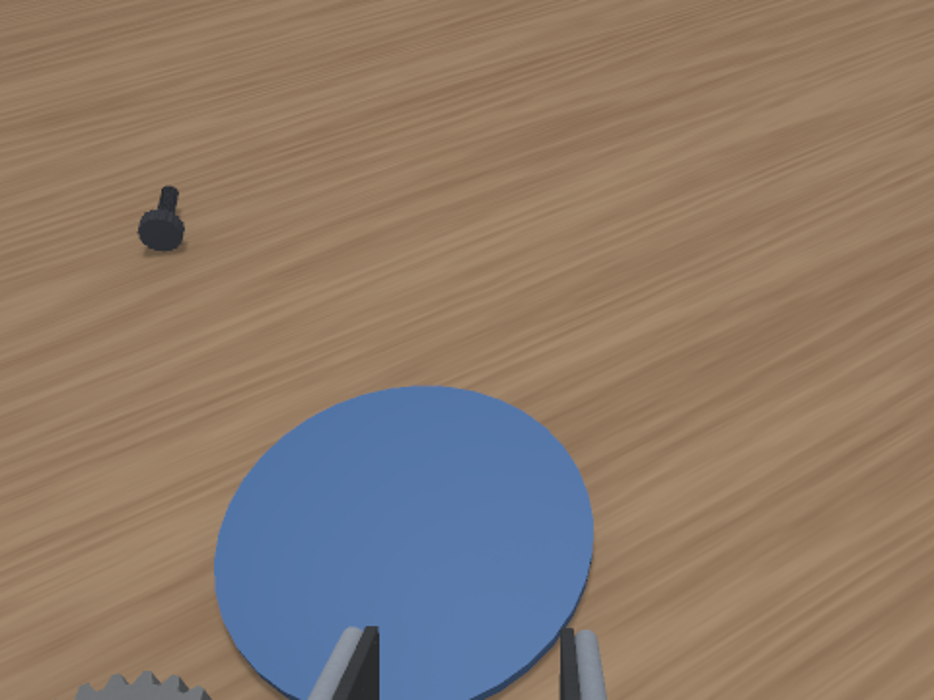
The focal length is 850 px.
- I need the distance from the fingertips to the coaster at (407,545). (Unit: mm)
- 78 mm
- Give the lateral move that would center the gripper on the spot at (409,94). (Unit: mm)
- left: 44 mm
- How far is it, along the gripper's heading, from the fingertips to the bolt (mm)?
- 162 mm
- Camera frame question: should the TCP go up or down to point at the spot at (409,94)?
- up
